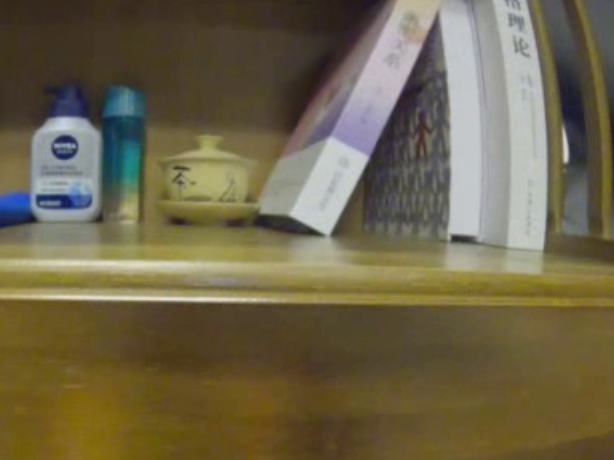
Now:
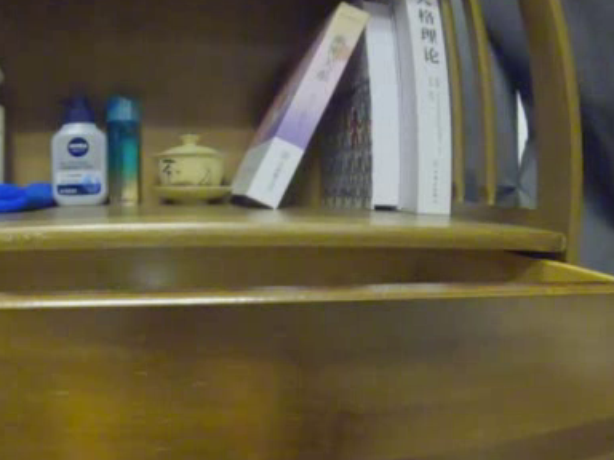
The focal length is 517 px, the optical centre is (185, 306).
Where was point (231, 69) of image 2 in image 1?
[261, 60]
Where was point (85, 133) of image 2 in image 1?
[75, 130]
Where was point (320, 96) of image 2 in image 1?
[389, 87]
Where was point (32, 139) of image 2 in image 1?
[9, 137]
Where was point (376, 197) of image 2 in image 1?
[453, 224]
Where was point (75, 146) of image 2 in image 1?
[61, 146]
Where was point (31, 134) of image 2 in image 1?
[7, 131]
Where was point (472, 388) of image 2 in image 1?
moved
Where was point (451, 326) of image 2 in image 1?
moved
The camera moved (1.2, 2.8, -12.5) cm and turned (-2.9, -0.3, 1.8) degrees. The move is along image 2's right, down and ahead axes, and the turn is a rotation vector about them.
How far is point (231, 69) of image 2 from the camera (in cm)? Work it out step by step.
In image 1: (261, 60)
Lens distortion: too large to triangulate
Depth by eye: about 55.1 cm
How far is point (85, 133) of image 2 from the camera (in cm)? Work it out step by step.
In image 1: (75, 130)
Lens distortion: too large to triangulate
Depth by eye: about 52.2 cm
